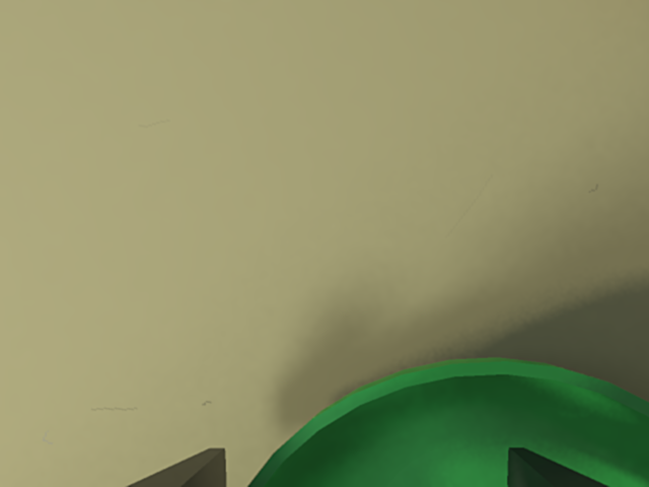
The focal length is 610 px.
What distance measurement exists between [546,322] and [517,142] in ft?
0.17

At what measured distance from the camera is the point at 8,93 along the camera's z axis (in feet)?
0.57

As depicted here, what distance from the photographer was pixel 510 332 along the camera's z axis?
0.569 feet

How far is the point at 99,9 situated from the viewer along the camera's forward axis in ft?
0.55

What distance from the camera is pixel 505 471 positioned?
0.580ft

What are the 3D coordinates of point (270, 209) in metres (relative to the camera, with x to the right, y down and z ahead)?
(-0.015, -0.010, 0.173)

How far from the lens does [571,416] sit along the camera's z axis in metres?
0.16

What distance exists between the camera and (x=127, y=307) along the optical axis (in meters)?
0.18

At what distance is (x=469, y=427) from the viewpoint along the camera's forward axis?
0.17 m

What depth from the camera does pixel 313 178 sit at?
0.17 meters

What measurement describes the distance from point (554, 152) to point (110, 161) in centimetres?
12.2

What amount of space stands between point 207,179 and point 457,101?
0.07 m

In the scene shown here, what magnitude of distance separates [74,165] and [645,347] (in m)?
0.17

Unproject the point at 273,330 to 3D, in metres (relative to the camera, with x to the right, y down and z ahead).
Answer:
(-0.015, 0.025, 0.179)

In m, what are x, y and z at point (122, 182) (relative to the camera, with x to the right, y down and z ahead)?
(-0.056, -0.017, 0.175)

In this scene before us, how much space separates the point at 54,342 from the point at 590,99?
0.546ft

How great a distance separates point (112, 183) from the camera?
17.5cm
